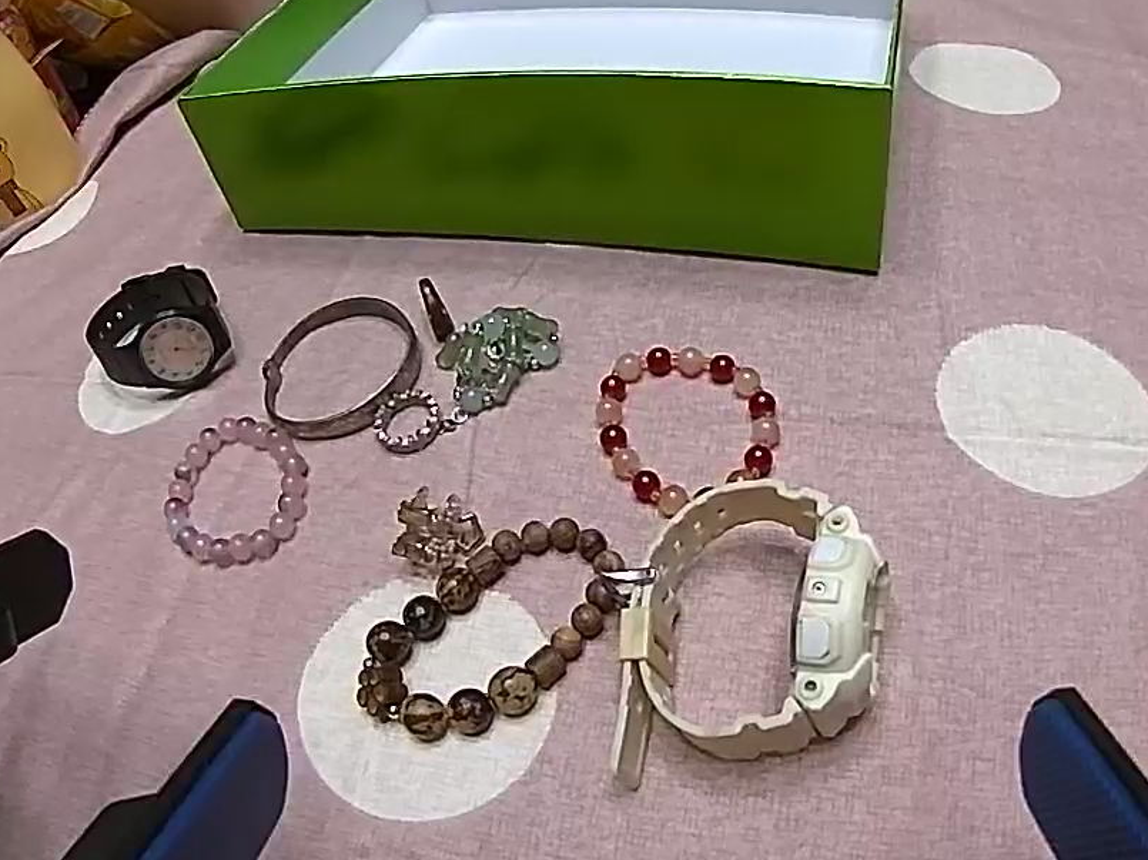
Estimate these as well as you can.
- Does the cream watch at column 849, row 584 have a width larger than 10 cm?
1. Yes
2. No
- 2
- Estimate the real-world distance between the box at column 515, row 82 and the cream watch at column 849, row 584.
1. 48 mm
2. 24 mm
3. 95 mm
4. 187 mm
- 4
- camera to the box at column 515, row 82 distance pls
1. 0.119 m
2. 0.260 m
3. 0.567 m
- 2
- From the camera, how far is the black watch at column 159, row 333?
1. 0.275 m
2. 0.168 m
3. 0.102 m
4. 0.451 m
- 1
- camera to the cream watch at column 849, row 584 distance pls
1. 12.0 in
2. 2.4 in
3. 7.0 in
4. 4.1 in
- 3
